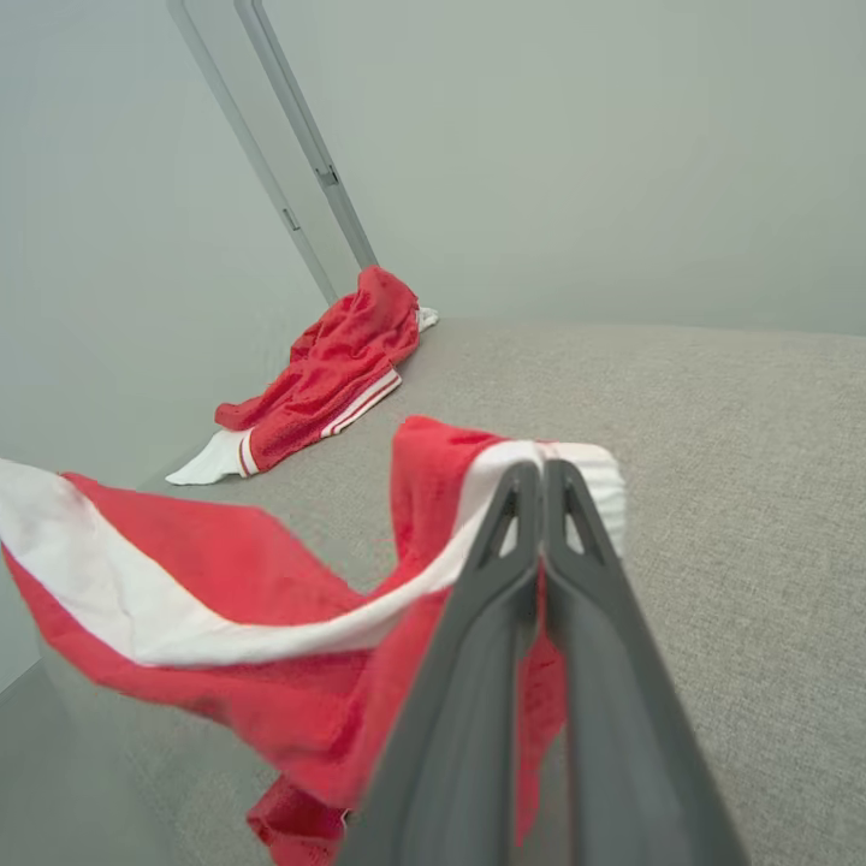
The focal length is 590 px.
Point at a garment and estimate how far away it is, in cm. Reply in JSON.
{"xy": [336, 380], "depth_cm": 51.9}
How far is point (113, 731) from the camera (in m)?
0.357
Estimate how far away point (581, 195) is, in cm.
79.9
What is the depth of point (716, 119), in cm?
63.7
